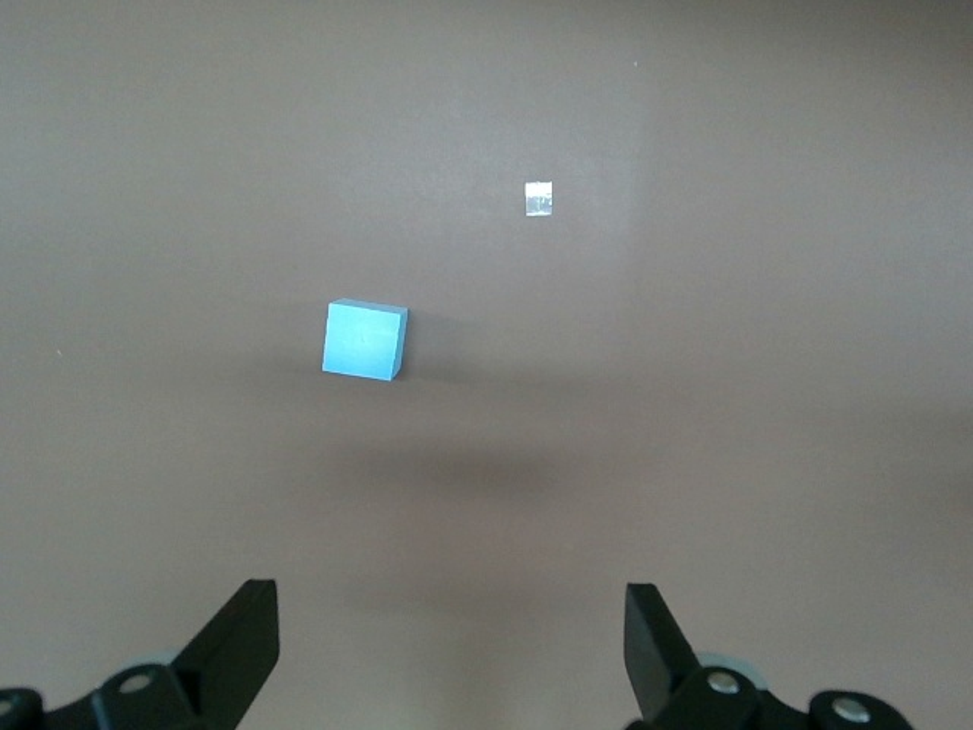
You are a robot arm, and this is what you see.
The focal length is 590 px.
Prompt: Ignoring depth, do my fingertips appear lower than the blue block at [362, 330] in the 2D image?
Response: Yes

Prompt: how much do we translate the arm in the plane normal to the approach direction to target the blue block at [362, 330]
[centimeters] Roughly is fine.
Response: 10 cm to the left and 7 cm up

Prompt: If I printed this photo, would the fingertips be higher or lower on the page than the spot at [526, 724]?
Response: Higher

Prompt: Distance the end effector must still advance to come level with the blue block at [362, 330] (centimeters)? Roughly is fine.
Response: Approx. 35 cm

